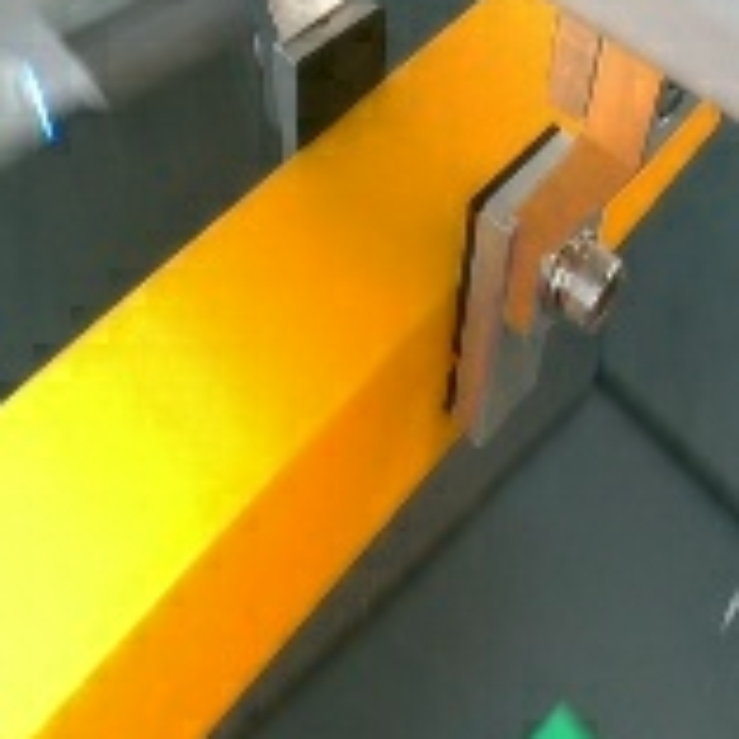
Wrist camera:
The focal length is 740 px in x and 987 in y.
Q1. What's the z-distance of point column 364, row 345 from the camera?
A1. 0.124 m or so.

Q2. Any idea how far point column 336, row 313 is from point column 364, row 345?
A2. The distance is about 0.007 m.

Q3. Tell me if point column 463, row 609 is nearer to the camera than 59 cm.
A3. yes

